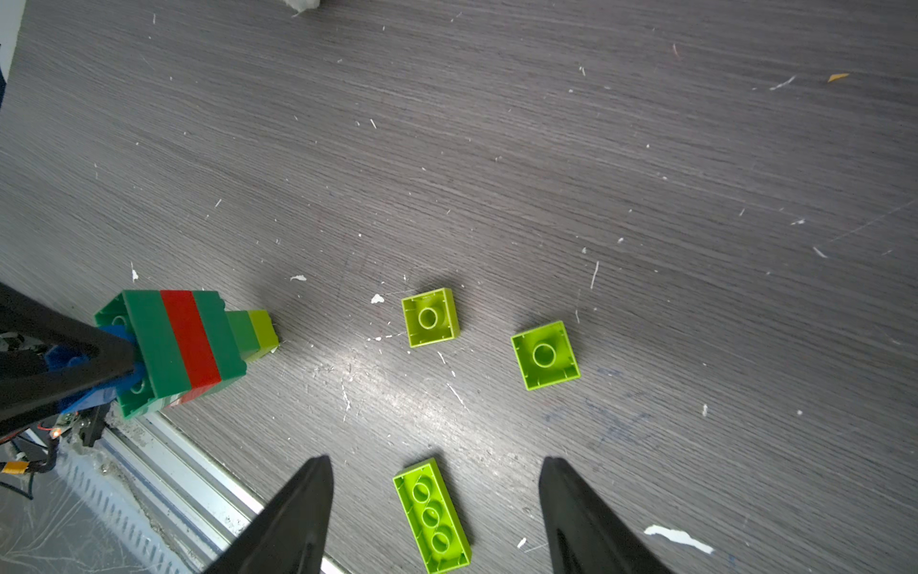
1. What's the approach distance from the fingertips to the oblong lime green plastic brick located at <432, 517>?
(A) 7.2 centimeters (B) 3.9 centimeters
(A)
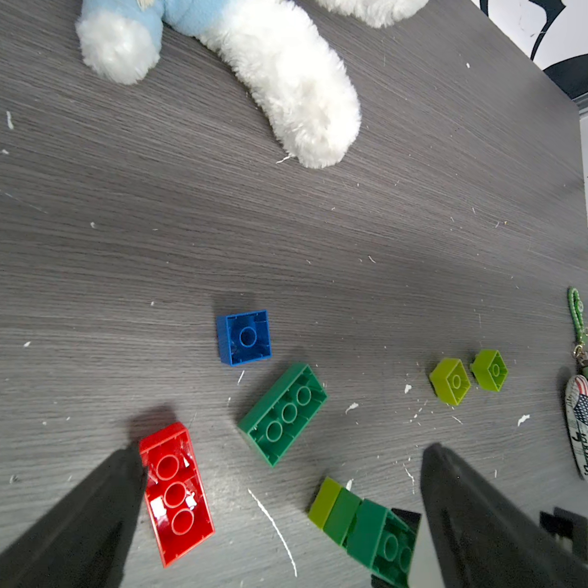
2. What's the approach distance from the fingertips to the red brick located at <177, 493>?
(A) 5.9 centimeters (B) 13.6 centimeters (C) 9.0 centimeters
(A)
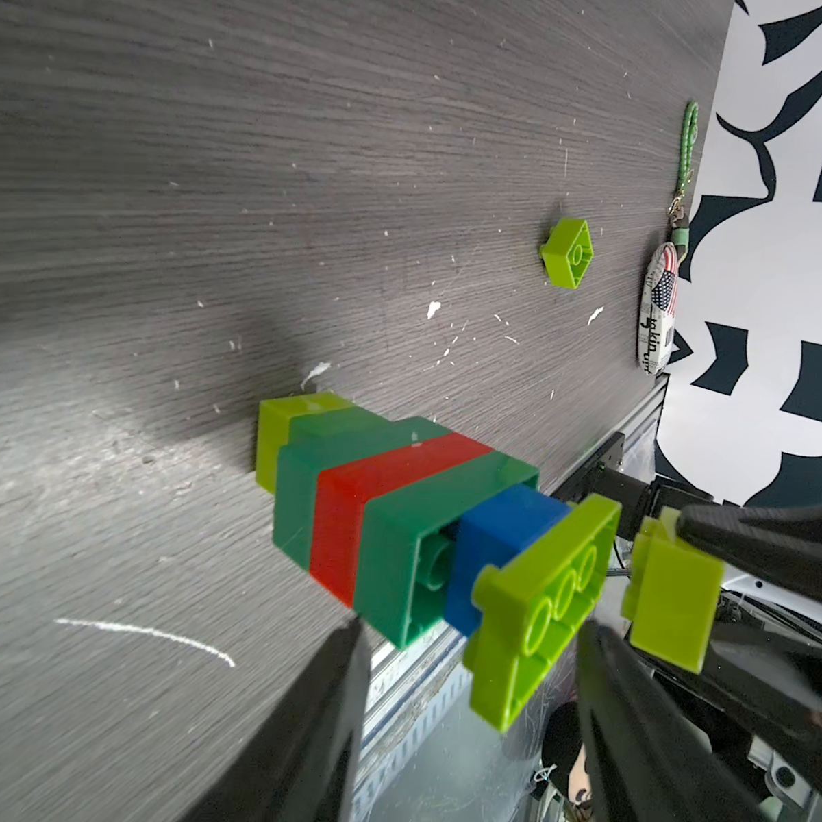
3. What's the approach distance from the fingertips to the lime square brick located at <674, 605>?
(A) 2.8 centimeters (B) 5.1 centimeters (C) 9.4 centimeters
(A)
